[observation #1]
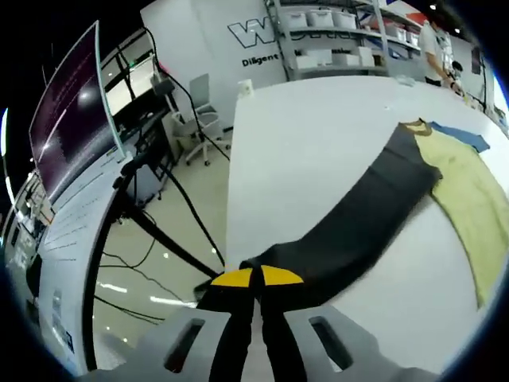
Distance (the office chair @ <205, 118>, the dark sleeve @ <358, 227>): 193.7 cm.
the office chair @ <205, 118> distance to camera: 174.7 cm.
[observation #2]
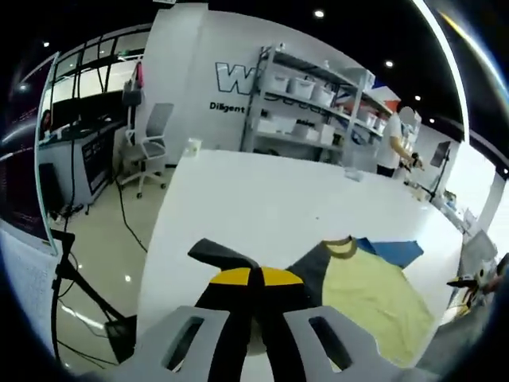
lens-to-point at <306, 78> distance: 229.0 cm.
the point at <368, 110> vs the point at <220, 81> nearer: The point at <220, 81>.
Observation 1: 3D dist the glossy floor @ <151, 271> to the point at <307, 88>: 162.2 cm.
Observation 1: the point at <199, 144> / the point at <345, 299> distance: 213.8 cm.
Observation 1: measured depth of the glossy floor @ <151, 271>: 106.9 cm.
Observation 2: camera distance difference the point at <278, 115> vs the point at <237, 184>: 158.5 cm.
